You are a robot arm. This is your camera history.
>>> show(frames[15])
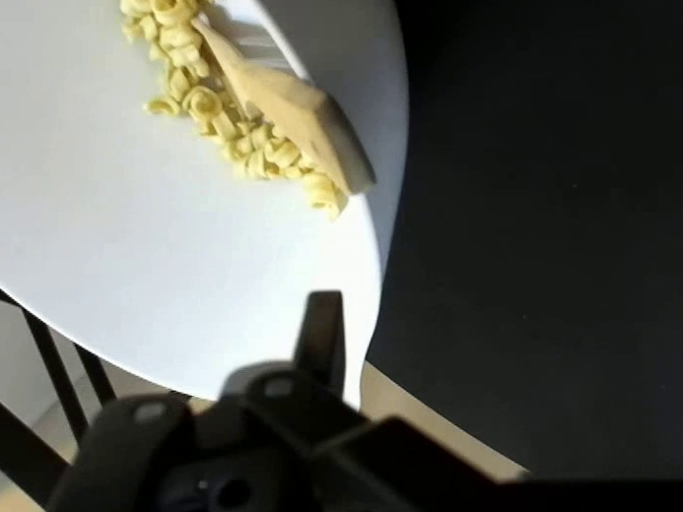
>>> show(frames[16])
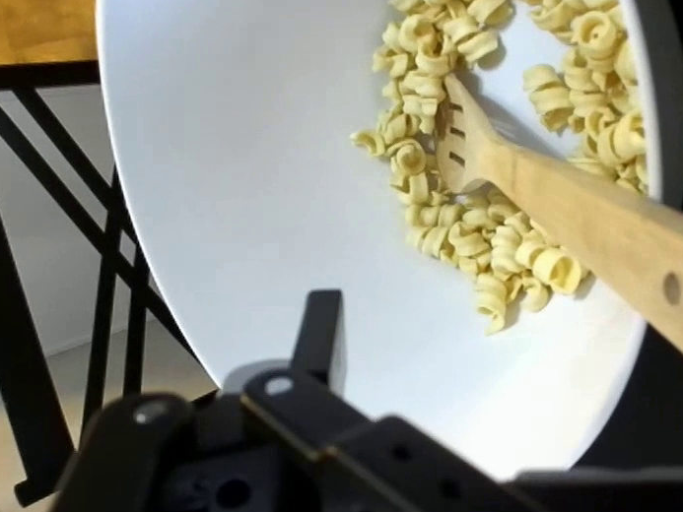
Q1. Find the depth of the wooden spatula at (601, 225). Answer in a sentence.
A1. The distance from the camera to the wooden spatula at (601, 225) is 18.5 cm.

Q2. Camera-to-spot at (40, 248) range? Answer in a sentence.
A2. The camera is separated from the spot at (40, 248) by 158.0 cm.

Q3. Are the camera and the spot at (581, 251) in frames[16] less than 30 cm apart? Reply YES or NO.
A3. YES.

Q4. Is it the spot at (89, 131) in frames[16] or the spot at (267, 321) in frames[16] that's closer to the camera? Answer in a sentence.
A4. Between the spot at (89, 131) in frames[16] and the spot at (267, 321) in frames[16], the one more in the foreground is the spot at (267, 321) in frames[16].

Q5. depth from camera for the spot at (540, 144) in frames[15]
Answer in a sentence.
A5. Relative to the camera, the spot at (540, 144) in frames[15] sits at a depth of 37.7 cm.

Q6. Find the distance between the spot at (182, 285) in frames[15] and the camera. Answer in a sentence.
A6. The spot at (182, 285) in frames[15] lies at roughly 43.3 cm from the camera.

